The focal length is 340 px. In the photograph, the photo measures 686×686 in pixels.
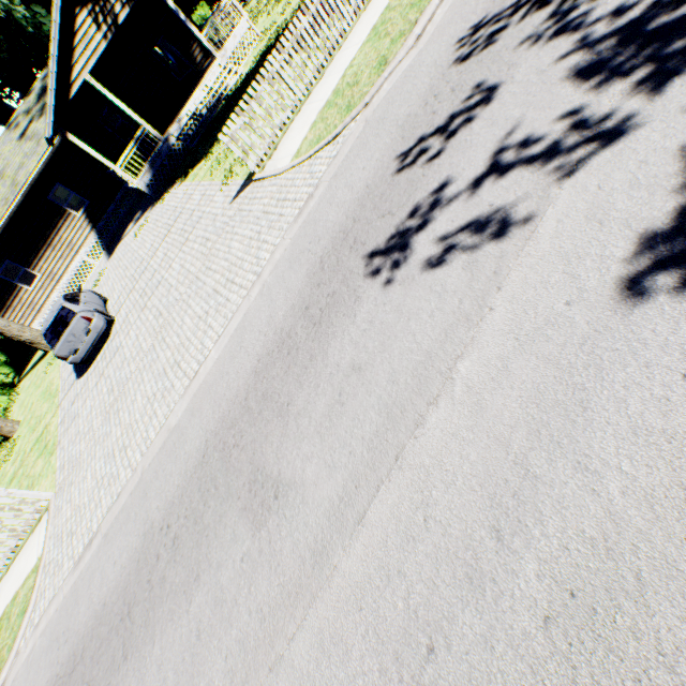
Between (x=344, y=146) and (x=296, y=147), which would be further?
(x=296, y=147)

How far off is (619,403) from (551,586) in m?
1.35

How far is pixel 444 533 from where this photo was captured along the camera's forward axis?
285cm

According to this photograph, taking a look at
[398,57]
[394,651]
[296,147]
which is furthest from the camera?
[296,147]

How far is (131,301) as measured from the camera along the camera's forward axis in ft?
40.7

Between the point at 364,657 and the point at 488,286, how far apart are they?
11.5 ft

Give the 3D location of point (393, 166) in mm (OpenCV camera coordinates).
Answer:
(812, -2811, 5469)

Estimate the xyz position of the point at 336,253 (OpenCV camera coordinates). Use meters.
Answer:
(-0.11, -1.43, 5.48)

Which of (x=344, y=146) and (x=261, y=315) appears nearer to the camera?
(x=261, y=315)

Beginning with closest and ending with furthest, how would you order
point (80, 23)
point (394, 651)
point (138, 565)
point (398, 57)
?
point (394, 651) < point (138, 565) < point (398, 57) < point (80, 23)

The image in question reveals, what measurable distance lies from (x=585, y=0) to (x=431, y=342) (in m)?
4.87

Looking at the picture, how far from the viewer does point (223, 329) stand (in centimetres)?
684

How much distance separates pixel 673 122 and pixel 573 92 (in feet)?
4.03

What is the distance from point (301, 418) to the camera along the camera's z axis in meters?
4.45

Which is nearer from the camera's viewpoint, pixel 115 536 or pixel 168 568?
pixel 168 568

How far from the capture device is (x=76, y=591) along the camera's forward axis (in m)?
6.25

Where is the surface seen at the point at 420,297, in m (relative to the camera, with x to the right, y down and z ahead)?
(0.91, -0.53, 4.03)

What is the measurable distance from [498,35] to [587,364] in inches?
213

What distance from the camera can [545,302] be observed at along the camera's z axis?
3.11 meters

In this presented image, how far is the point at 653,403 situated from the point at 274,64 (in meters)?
10.5

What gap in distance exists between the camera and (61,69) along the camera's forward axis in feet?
46.2

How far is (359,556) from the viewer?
3.22 meters

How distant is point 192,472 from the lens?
5500 mm
